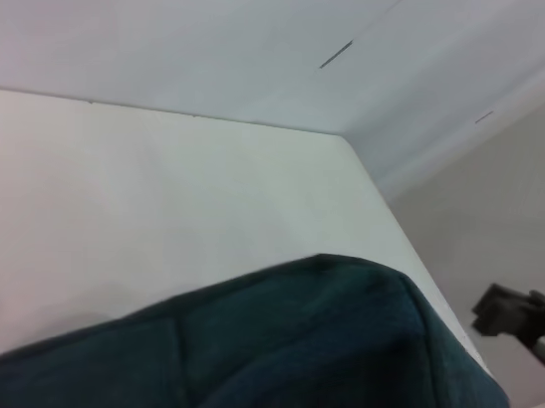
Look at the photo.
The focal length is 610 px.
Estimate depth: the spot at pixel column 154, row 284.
Somewhere near 44 cm.
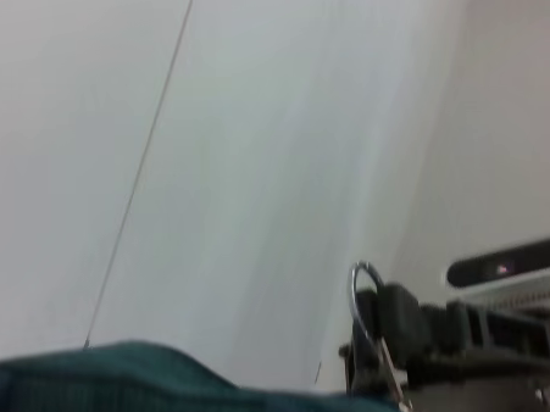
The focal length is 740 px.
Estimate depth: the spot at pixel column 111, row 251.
Somewhere near 63 cm.
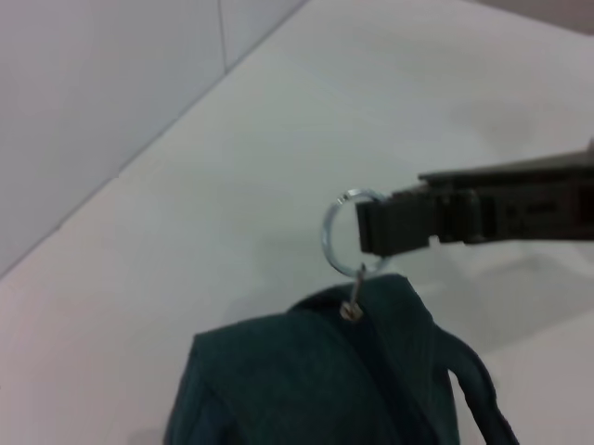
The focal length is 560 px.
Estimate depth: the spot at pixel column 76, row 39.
Somewhere near 39 cm.
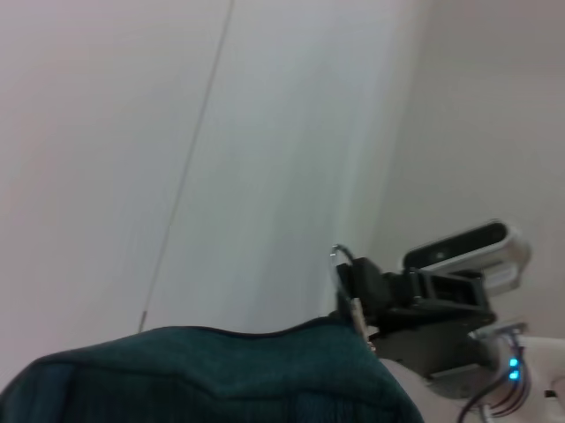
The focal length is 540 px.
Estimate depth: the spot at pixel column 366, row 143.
Somewhere near 126 cm.
